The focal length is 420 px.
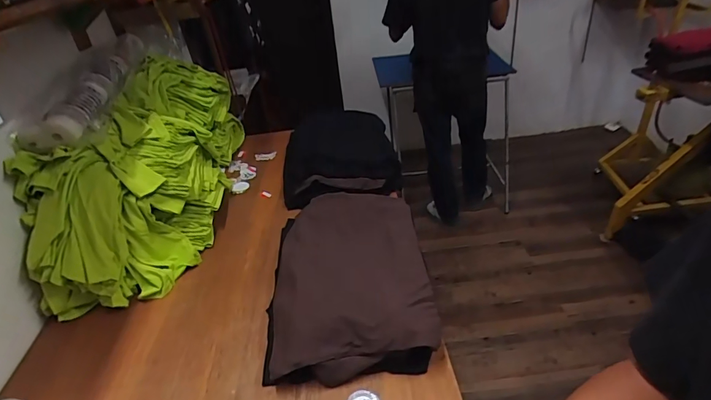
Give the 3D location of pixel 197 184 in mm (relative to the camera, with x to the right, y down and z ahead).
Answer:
(-418, -41, 1105)

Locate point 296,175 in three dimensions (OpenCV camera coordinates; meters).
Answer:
(-0.188, -0.077, 1.328)

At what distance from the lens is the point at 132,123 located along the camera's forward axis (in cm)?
105.9

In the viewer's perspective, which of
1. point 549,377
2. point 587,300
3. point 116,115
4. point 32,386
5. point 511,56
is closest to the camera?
point 32,386

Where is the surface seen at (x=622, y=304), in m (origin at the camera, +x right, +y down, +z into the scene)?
(1.200, 0.470, 1.854)

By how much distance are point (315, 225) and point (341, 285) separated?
0.718 ft

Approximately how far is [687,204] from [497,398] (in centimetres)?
157.7

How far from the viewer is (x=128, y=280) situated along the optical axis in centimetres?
102.0

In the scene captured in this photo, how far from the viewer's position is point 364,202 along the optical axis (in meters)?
1.132

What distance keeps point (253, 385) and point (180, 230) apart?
48.6 cm

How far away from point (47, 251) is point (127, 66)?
0.592m

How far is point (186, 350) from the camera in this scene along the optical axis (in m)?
0.892

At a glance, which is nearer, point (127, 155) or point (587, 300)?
point (127, 155)

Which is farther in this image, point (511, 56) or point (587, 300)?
point (511, 56)

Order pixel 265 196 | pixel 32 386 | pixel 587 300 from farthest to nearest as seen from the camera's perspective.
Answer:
1. pixel 587 300
2. pixel 265 196
3. pixel 32 386

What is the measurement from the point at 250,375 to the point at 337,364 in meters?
0.184

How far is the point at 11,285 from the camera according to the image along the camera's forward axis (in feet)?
3.105

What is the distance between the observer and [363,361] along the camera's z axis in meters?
0.781

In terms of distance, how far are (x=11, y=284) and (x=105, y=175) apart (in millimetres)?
317

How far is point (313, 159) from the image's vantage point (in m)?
1.258

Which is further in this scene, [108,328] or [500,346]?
[500,346]

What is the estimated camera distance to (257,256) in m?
1.110

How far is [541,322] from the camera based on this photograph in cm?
180.3
